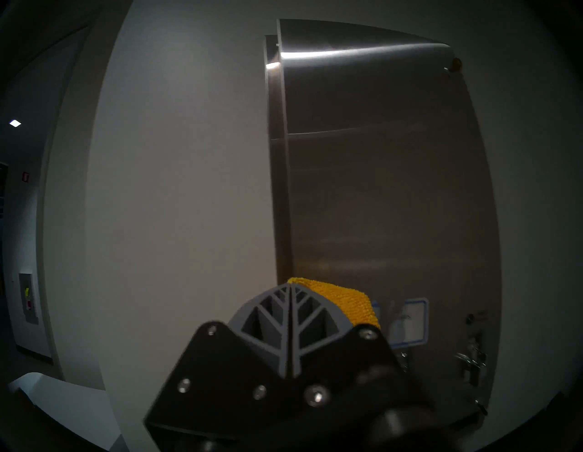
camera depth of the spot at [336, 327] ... 0.078 m
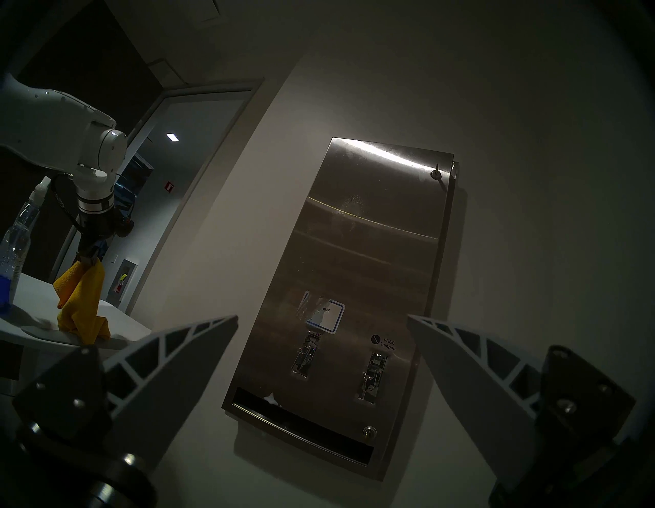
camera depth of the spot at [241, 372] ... 0.460 m
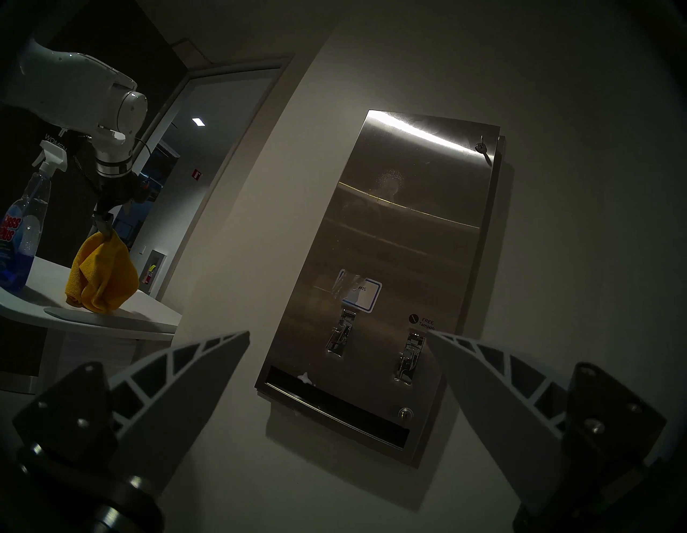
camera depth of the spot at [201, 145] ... 3.309 m
